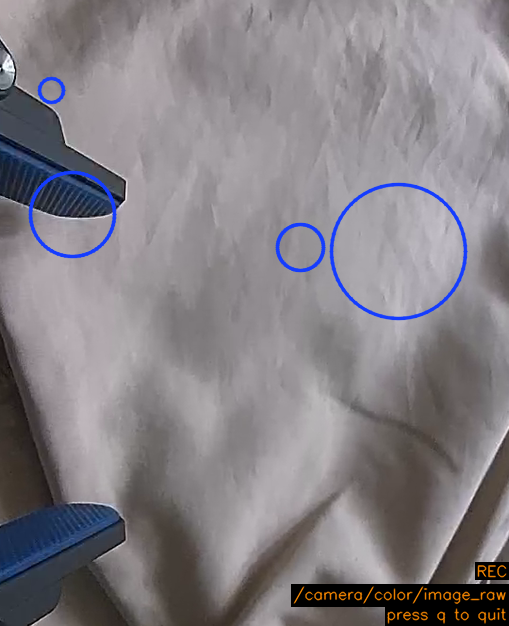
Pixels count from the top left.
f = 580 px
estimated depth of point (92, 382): 137 mm
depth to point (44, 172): 93 mm
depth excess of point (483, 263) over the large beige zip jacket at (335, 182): 32 mm
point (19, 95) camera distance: 83 mm
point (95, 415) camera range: 138 mm
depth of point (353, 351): 176 mm
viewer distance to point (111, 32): 137 mm
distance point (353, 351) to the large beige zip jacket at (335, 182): 52 mm
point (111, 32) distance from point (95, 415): 98 mm
